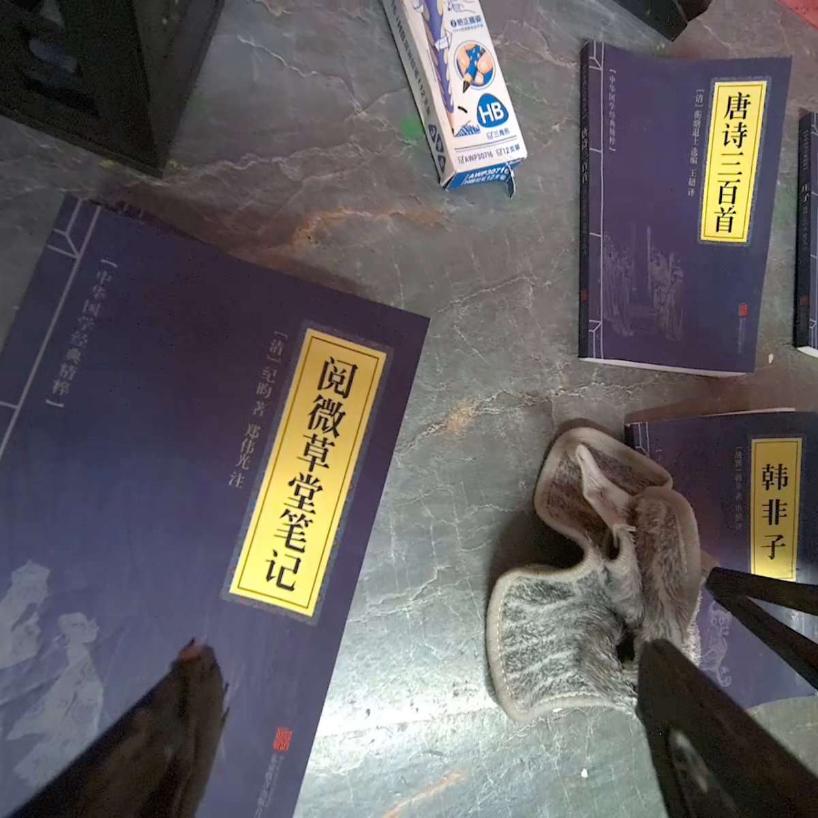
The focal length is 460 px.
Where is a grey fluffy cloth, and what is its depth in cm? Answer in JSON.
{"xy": [561, 615], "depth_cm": 25.2}
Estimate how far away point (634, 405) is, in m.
0.294
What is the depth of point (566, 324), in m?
0.274
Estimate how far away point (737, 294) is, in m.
0.304
